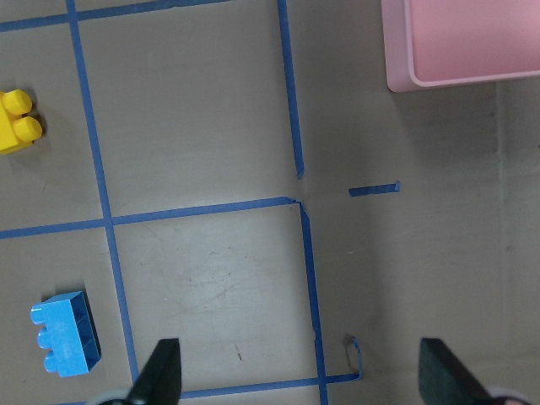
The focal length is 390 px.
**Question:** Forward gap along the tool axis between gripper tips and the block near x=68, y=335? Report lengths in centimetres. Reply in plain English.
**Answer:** Measured along the approach axis, the fingertips are short of the block near x=68, y=335 by 29.0 centimetres.

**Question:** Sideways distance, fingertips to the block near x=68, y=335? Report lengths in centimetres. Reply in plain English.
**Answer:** Compared with the fingertips, the block near x=68, y=335 sits off to the side by 25.7 centimetres left.

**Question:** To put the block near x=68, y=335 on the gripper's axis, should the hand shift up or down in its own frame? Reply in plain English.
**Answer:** For pointing at the block near x=68, y=335, the required vertical shift in the gripper frame is down.

